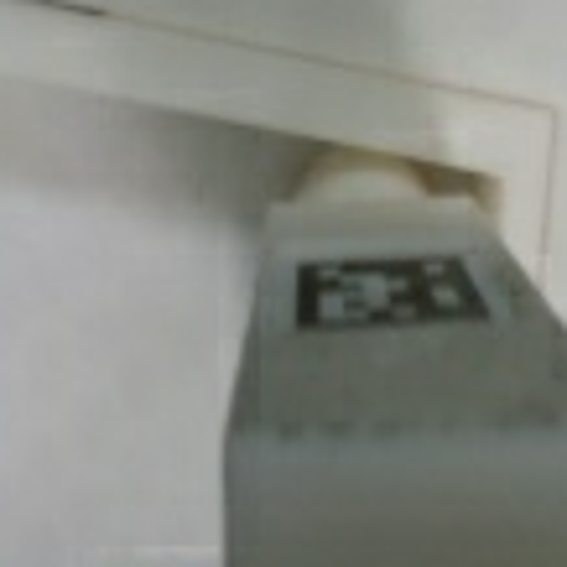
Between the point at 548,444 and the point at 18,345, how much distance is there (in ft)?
0.386

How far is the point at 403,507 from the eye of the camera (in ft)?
0.205

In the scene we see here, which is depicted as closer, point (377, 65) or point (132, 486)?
point (377, 65)

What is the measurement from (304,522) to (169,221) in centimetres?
9.4

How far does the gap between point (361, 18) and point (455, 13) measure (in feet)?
0.047

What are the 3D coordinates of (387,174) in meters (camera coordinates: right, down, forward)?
(0.017, -0.010, 0.129)

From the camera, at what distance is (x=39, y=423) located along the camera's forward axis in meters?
0.159

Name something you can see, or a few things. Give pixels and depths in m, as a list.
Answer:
- rounded socket (356, 179): 0.131 m
- leg (413, 491): 0.062 m

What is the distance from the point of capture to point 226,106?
12.5cm

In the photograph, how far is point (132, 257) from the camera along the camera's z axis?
154 millimetres

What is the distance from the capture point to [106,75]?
0.125 metres

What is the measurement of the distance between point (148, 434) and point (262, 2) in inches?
2.27

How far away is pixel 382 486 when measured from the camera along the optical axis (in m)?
0.062

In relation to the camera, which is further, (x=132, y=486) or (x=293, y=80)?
(x=132, y=486)

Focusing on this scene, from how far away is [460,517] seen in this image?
0.205 ft

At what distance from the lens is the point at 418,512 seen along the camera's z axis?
0.062 m

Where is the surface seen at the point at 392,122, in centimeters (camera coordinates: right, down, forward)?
(1.7, -1.4, 12.4)
